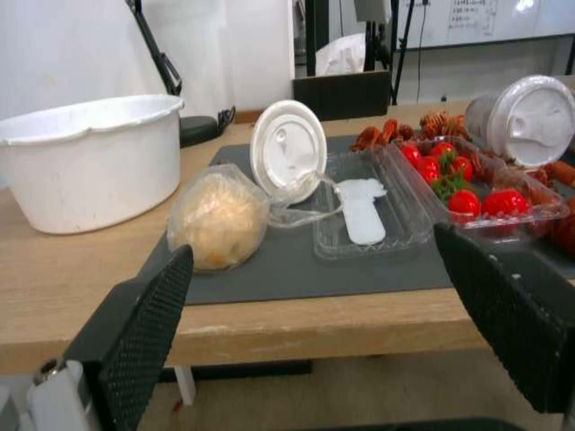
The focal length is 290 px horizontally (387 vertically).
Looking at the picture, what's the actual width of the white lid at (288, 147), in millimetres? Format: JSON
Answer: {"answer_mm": 87}
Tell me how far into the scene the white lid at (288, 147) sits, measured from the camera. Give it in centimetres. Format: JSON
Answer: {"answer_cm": 33}
